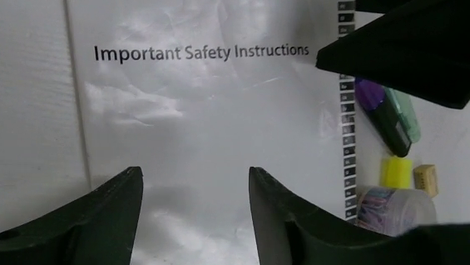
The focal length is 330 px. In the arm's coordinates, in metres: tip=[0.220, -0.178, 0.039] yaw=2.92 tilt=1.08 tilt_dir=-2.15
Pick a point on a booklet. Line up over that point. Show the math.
Booklet: at (199, 29)
Where the gripper would land: (160, 172)
Error right in the picture ≈ 0.022 m
Error up in the picture ≈ 0.084 m
Picture right, in the arm's axes = (cos(yaw), sin(yaw)) = (cos(2.92), sin(2.92)) = (-0.976, 0.220)
Picture up, in the arm's axes = (-sin(yaw), cos(yaw)) = (-0.220, -0.976)
Move = error right * picture right + error up * picture up = 0.022 * (-0.976, 0.220) + 0.084 * (-0.220, -0.976) = (-0.040, -0.077) m
Goal = tip + move = (0.220, -0.178) + (-0.040, -0.077) = (0.180, -0.255) m
Length of the move = sqrt((-0.040)^2 + (-0.077)^2) = 0.087 m
Lined up to begin with (within 0.02 m)? 0.087 >= 0.02, so no
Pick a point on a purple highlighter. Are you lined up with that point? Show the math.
Purple highlighter: at (373, 99)
Where the gripper would land: (160, 172)
Error right in the picture ≈ 0.192 m
Error up in the picture ≈ 0.059 m
Picture right, in the arm's axes = (cos(yaw), sin(yaw)) = (cos(2.92), sin(2.92)) = (-0.976, 0.220)
Picture up, in the arm's axes = (-sin(yaw), cos(yaw)) = (-0.220, -0.976)
Move = error right * picture right + error up * picture up = 0.192 * (-0.976, 0.220) + 0.059 * (-0.220, -0.976) = (-0.200, -0.015) m
Goal = tip + move = (0.220, -0.178) + (-0.200, -0.015) = (0.020, -0.193) m
Length of the move = sqrt((-0.200)^2 + (-0.015)^2) = 0.201 m
Lined up (within 0.02 m)? 0.201 >= 0.02, so no
